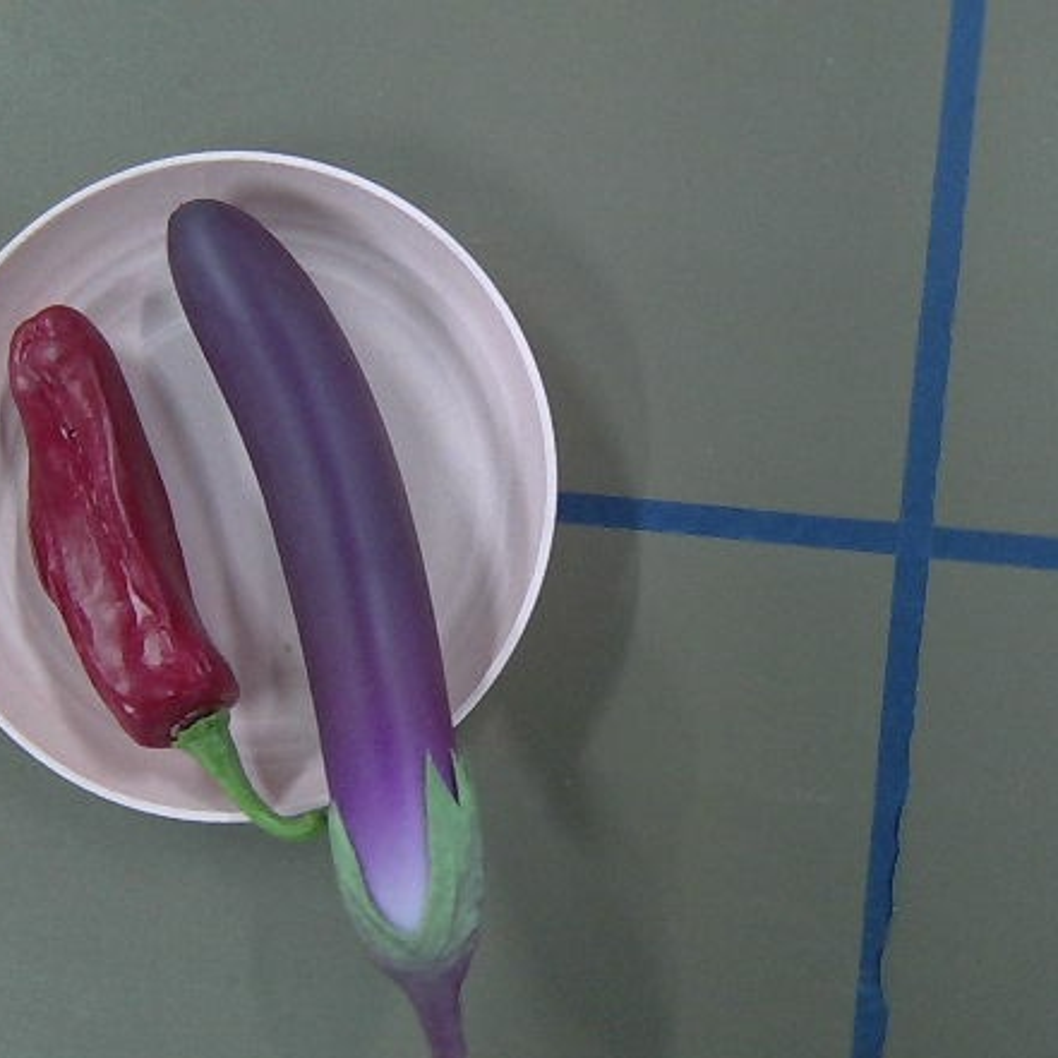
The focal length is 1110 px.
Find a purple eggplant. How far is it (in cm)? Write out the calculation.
Location: (279, 353)
Edge pixels: (241, 210), (460, 1006)
Apparent size = √((460 - 241)² + (1006 - 210)²) = 826 px
Physical size ≈ 23.5 cm
Distance from the camera = focal length × physical size / apparent size = 1110 × 23.5 / 826 = 31.6 cm
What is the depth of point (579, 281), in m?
0.349
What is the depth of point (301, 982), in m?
0.355
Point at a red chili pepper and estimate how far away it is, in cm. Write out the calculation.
Location: (101, 521)
Edge pixels: (17, 333), (218, 781)
Apparent size = √((218 - 17)² + (781 - 333)²) = 491 px
Physical size ≈ 14.8 cm
Distance from the camera = focal length × physical size / apparent size = 1110 × 14.8 / 491 = 33.5 cm
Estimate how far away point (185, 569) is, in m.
0.340
